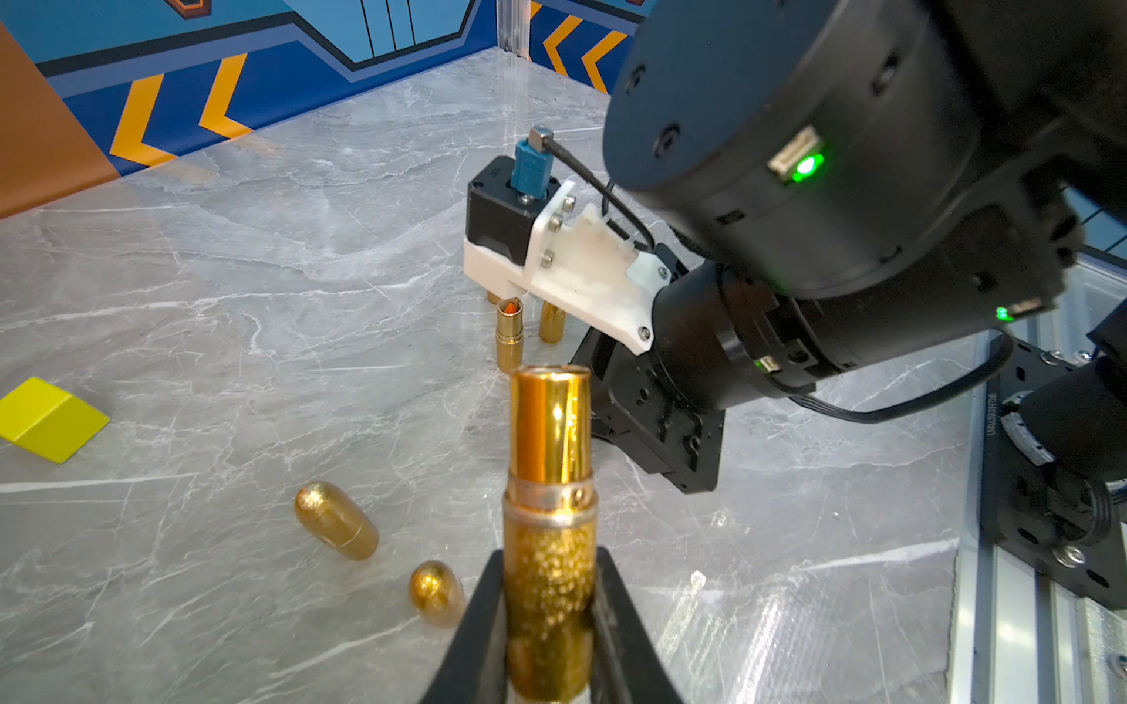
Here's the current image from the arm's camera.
What's the minimum gripper opening that fits around the short gold cap seen at [565, 458]?
A) 1.0 inches
B) 0.6 inches
C) 1.6 inches
B)
